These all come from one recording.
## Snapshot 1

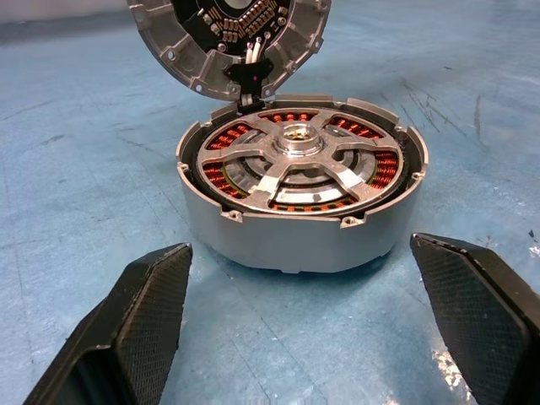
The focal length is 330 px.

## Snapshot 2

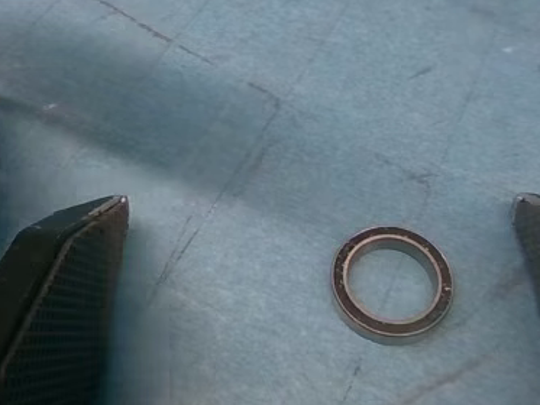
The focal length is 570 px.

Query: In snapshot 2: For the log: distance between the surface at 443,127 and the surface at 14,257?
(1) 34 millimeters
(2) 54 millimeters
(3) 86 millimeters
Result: 3
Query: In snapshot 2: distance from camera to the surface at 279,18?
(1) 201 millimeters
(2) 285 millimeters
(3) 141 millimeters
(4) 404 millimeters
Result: 3
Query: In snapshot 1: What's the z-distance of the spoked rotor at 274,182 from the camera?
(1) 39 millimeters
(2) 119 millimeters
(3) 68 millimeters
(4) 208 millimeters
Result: 2
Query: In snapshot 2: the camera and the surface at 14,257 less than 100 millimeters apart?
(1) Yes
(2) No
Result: 1
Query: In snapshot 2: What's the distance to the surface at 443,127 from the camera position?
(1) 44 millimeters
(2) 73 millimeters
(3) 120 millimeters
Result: 3
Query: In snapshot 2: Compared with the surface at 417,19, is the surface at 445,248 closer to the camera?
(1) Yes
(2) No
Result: 1
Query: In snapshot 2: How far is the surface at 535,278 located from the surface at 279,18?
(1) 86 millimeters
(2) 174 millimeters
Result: 1
